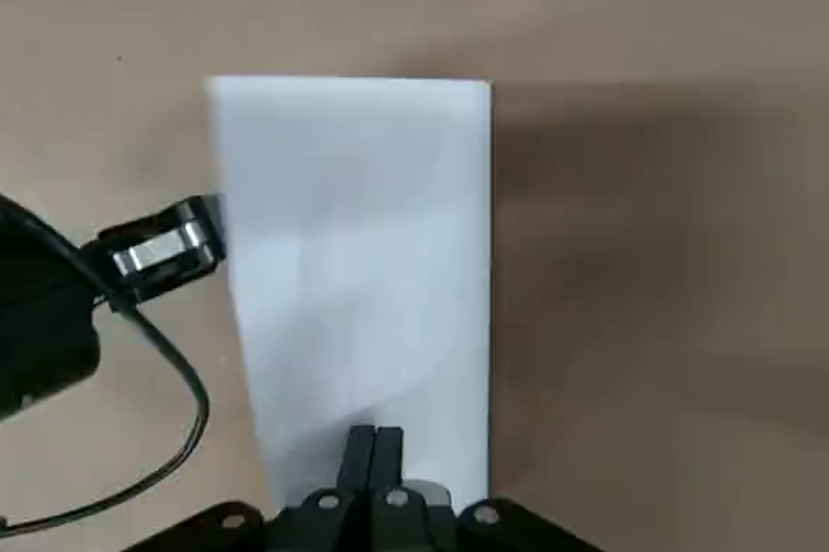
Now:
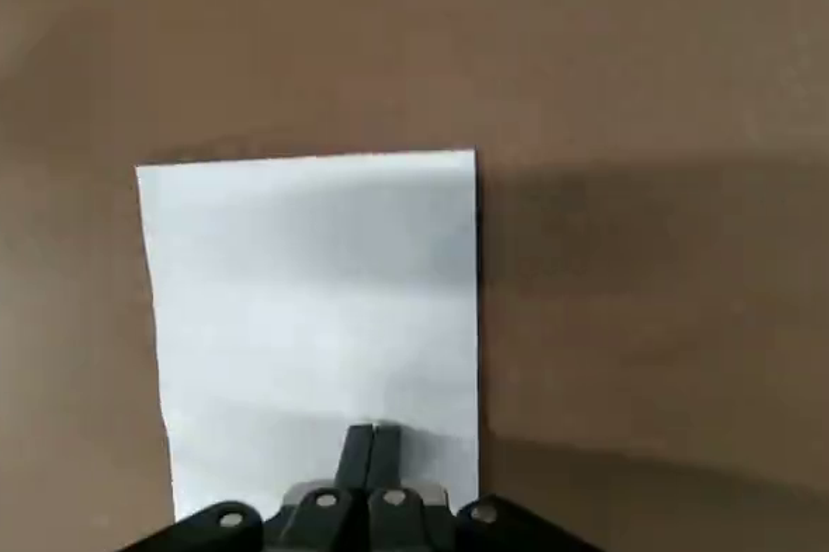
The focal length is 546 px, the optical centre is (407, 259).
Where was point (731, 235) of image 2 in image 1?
[618, 125]
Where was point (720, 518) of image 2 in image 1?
[613, 286]
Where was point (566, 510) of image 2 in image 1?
[533, 294]
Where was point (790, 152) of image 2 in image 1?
[647, 77]
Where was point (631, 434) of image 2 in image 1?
[567, 244]
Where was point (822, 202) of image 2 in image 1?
[662, 105]
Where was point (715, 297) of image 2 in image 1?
[610, 160]
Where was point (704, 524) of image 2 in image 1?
[605, 291]
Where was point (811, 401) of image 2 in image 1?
[656, 214]
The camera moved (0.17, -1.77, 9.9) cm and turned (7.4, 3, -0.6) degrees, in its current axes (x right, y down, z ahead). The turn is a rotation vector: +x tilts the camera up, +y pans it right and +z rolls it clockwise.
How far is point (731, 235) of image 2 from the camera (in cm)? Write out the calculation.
Match in image 1: (618, 125)
Lens distortion: small
Corrected for the turn = (618, 125) rotated by (-7.4, -3, 0.6) degrees = (582, 202)
Disparity in x = 582 − 731 = -149 px
Pixels from centre = 582 − 407 = 175 px
Depth = (focal length × move right − pixels from centre × move ahead) / disparity = (546 × 0.17 − 175 × 9.9) / (-149) = (92.82 − 1732.5) / (-149) = -1639.68 / (-149) = 11.0 cm
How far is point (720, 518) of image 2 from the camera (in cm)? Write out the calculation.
Match in image 1: (613, 286)
Lens distortion: small
Corrected for the turn = (613, 286) rotated by (-7.4, -3, 0.6) degrees = (583, 358)
Disparity in y = 358 − 518 = -160 px
Pixels from centre = 358 − 259 = 99 px
Depth = (focal length × move down − pixels from centre × move ahead) / disparity = (546 × (-1.77) − 99 × 9.9) / (-160) = (-966.42 − 980.1) / (-160) = -1946.52 / (-160) = 12.2 cm
